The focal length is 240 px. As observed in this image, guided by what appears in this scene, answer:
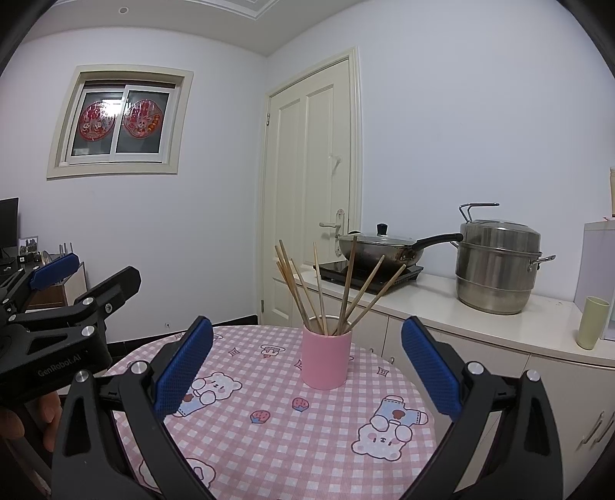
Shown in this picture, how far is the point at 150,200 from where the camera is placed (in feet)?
4.368

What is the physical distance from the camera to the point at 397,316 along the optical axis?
0.538m

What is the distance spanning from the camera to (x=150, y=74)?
1.094 metres

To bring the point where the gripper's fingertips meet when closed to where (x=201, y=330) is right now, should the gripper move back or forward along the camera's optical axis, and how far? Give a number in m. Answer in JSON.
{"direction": "back", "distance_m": 0.032}

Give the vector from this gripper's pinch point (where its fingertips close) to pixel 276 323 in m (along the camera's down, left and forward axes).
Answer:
(0.535, 0.235, 1.669)

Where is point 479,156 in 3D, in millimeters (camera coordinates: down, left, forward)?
(-376, -691, 706)

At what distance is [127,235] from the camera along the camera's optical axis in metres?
1.249

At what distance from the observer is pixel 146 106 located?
122.2 centimetres

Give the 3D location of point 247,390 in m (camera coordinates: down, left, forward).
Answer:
(0.230, 0.097, 0.335)

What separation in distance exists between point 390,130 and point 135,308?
191.0cm

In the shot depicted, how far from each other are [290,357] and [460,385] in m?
0.428

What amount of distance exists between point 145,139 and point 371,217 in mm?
1619

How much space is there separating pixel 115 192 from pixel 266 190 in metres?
1.133

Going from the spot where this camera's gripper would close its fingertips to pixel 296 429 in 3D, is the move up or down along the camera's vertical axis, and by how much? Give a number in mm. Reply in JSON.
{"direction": "down", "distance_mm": 207}

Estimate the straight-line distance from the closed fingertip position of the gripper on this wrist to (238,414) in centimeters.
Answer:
26.8

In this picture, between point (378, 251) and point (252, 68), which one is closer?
point (378, 251)

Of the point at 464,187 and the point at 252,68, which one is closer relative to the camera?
the point at 464,187

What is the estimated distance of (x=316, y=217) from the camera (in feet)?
4.608

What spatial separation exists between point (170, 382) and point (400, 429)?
0.323 metres

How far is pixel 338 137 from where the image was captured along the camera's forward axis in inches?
48.37

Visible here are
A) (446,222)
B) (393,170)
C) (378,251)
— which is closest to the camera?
(378,251)

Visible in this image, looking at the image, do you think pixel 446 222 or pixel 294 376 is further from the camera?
pixel 446 222

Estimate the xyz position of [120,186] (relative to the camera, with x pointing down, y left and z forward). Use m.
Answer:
(-0.425, 1.228, 1.173)

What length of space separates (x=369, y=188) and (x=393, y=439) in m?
1.078

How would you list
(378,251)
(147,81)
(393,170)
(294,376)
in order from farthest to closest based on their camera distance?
(147,81), (393,170), (378,251), (294,376)

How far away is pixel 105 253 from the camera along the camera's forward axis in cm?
114.9

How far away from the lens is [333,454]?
211mm
